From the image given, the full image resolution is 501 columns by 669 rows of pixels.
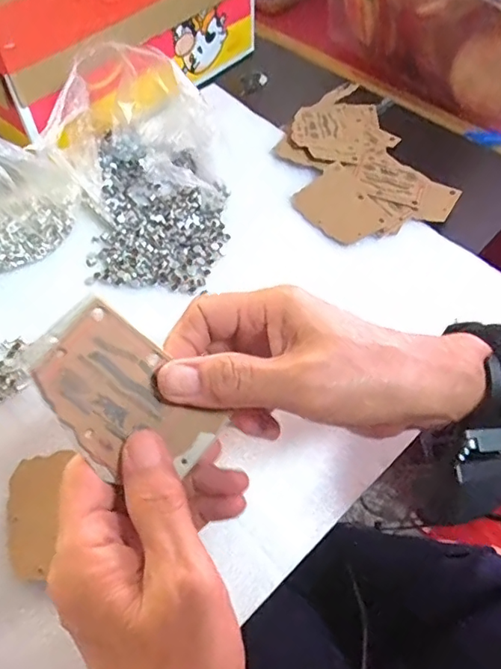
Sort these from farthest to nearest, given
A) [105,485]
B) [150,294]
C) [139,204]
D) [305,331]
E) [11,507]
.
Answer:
[139,204]
[150,294]
[11,507]
[305,331]
[105,485]

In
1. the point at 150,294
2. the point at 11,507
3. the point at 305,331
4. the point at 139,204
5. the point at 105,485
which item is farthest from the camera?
the point at 139,204

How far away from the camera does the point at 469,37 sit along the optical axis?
1.720 feet

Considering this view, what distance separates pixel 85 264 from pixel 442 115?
416 millimetres

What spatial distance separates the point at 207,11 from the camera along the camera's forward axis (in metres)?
0.52

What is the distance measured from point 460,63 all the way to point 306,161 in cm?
22.0

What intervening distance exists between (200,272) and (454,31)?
37.7cm

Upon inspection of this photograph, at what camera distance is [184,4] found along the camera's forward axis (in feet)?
1.61

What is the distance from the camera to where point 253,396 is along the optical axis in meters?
0.22

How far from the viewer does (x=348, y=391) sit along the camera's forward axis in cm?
22.3

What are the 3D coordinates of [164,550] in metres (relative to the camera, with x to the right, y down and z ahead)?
(-0.031, 0.077, 0.190)

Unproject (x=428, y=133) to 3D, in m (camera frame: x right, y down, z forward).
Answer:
(0.182, -0.205, 0.541)

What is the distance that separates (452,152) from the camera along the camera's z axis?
0.54m

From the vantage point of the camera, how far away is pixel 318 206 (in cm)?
43.7

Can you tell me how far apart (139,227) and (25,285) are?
0.320 feet

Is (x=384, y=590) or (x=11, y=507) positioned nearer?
(x=11, y=507)

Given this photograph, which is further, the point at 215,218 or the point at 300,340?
the point at 215,218

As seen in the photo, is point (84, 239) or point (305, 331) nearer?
point (305, 331)

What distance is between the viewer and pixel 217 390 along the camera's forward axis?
0.736 ft

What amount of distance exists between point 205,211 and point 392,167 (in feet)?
0.56

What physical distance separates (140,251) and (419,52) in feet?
1.37

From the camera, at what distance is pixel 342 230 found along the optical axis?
1.404 feet

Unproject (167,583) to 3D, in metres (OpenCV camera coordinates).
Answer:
(-0.029, 0.086, 0.183)
